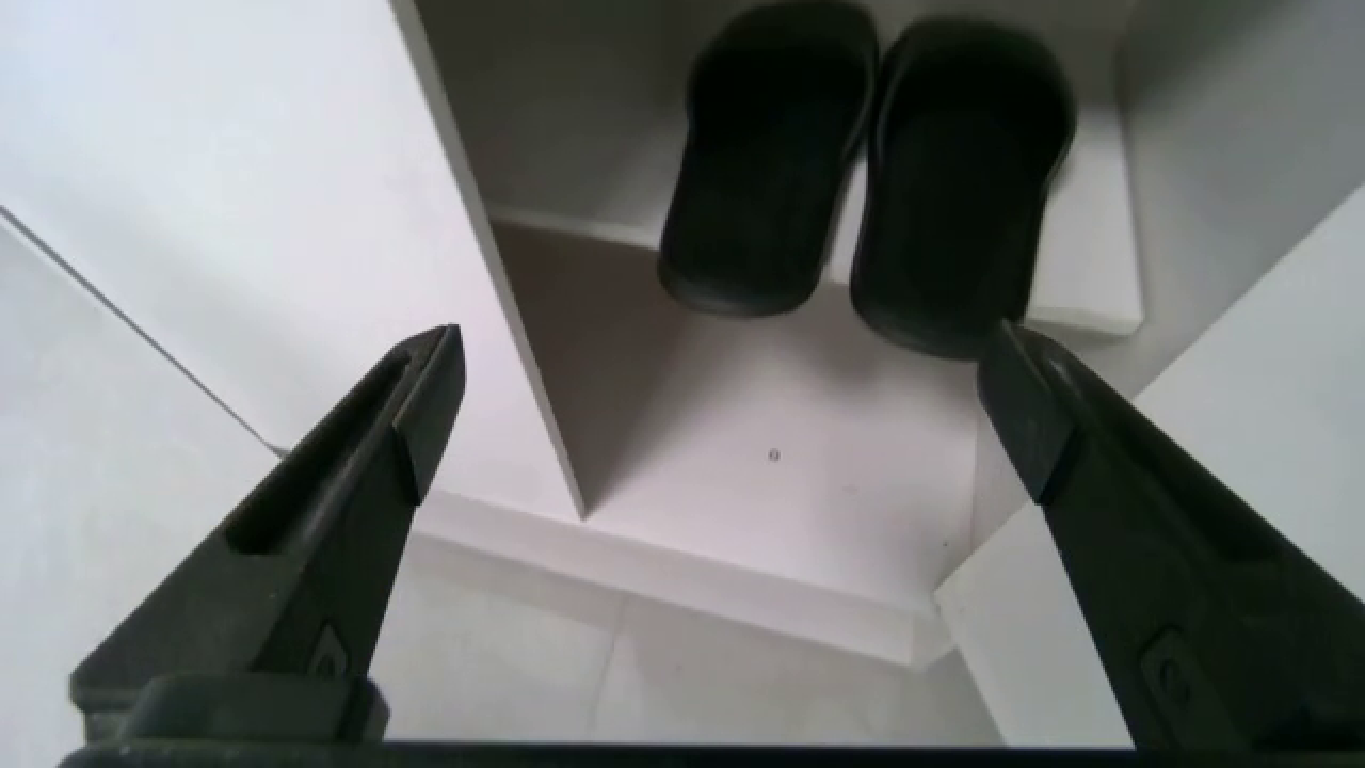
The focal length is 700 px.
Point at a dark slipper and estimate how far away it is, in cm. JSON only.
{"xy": [783, 73], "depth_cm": 27.0}
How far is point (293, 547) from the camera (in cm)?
7.6
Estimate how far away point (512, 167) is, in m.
0.335
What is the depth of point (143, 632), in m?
0.065
